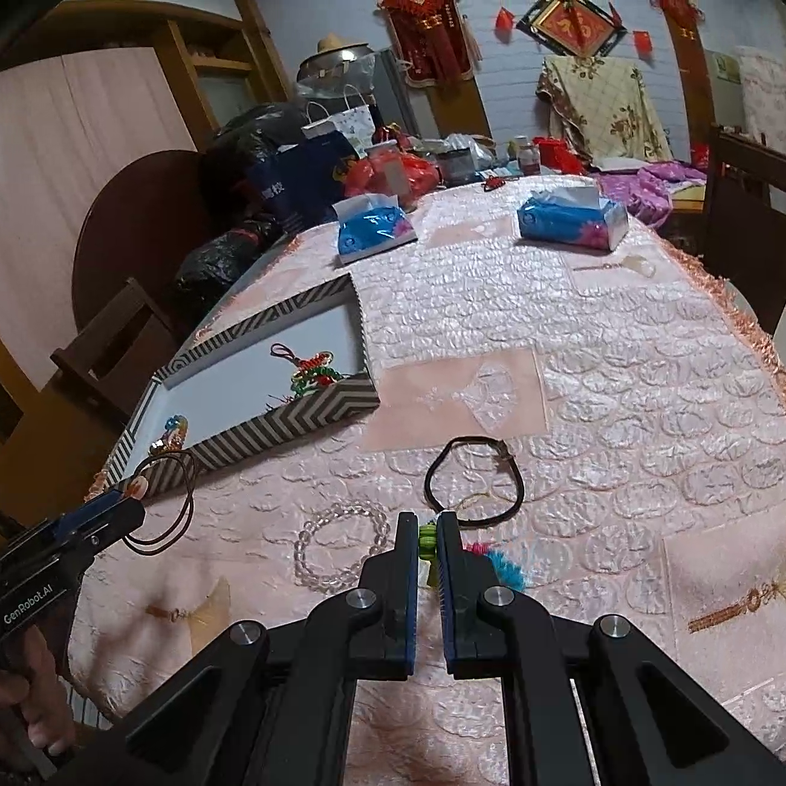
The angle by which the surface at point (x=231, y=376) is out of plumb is 89°.
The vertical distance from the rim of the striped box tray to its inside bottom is 0.033 meters.
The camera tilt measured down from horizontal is 38°.
